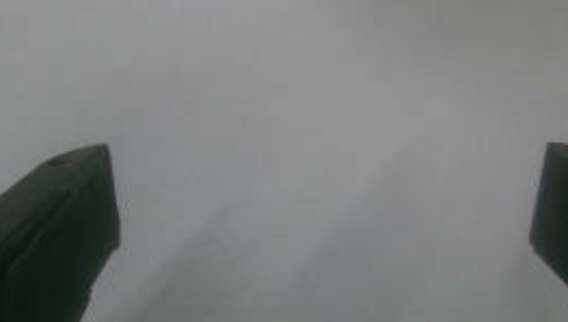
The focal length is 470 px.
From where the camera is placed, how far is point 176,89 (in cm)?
15.8

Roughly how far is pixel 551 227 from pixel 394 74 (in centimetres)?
8.6

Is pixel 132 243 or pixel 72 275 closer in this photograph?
pixel 72 275

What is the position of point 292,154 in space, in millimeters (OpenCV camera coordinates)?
(3, -2, 147)

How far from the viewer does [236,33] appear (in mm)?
172

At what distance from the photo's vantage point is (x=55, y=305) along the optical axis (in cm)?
7.0

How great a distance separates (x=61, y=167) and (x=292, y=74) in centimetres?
9.7

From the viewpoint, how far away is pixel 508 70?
0.17m

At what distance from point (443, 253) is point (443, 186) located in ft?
0.07

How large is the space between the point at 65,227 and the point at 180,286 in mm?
57

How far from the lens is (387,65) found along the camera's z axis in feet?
0.55

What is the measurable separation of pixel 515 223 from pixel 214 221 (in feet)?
0.29

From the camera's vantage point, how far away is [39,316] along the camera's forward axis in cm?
6.7

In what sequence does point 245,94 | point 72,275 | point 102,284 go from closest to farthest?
1. point 72,275
2. point 102,284
3. point 245,94

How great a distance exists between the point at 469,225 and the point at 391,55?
67mm

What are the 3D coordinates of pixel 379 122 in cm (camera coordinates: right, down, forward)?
(3.1, -1.3, 15.4)

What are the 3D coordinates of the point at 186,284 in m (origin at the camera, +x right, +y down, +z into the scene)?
(-0.026, 0.032, 0.126)

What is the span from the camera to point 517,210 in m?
0.14

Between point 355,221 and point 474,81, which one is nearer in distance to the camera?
point 355,221

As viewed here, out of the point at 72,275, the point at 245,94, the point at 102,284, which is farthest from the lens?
the point at 245,94

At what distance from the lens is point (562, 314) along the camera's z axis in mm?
126

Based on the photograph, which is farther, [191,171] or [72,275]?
[191,171]

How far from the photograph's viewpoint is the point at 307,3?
18.1cm
